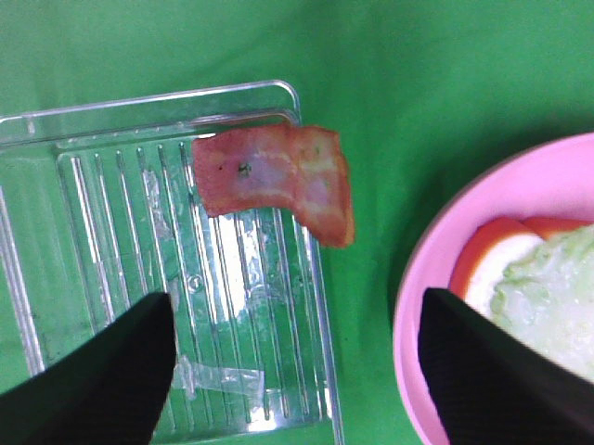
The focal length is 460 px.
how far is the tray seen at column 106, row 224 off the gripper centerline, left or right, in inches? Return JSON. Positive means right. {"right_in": -3.9}
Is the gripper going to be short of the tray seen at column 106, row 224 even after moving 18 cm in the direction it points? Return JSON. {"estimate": false}
